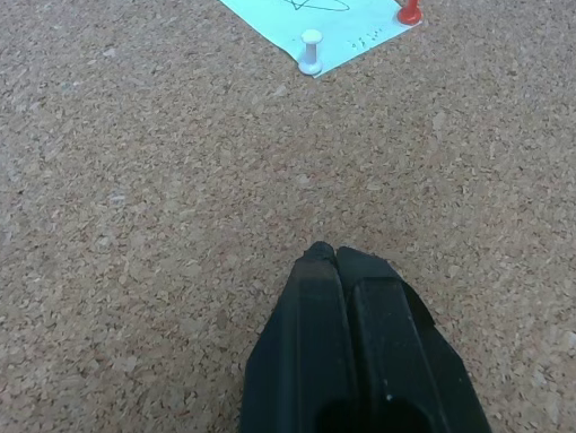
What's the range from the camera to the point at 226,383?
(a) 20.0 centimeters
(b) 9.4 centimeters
b
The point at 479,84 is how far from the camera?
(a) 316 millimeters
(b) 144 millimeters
b
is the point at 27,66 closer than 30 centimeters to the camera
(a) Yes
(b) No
a
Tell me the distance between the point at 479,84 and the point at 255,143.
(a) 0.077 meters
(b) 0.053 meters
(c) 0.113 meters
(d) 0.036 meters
a
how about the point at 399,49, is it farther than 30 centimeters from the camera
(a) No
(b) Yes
a
